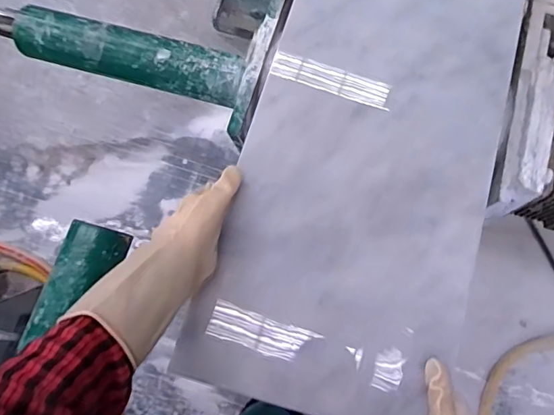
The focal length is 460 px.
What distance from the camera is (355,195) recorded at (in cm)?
54.3

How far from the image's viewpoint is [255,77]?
65.0cm

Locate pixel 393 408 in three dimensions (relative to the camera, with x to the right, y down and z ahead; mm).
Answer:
(123, 209, 476)

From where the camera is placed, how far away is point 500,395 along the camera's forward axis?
44.96 inches

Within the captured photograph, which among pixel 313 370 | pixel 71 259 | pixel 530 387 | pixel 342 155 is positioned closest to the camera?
pixel 313 370

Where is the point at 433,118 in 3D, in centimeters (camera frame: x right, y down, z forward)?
(19.6, -11.1, 55.4)

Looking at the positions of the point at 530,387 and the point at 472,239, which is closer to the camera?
the point at 472,239

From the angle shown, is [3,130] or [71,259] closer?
[71,259]

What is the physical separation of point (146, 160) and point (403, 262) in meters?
1.00

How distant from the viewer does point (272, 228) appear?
540 millimetres

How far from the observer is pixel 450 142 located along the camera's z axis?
1.776 feet

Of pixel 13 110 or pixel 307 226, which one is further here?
pixel 13 110

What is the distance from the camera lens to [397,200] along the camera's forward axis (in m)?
0.53

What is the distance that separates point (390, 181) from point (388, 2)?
25.1 cm

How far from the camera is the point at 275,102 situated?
0.58 meters

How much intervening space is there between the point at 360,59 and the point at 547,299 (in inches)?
36.52

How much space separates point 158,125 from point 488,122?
1030 mm

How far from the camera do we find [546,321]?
3.725 feet

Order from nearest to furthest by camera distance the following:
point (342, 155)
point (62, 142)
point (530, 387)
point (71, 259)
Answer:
point (342, 155) → point (71, 259) → point (530, 387) → point (62, 142)

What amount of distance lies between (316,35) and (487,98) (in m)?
0.23

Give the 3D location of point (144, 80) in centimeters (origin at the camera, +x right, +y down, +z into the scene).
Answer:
(-20.7, -20.4, 76.2)

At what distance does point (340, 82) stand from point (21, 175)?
1091 mm

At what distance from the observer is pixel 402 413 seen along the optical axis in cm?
47.7
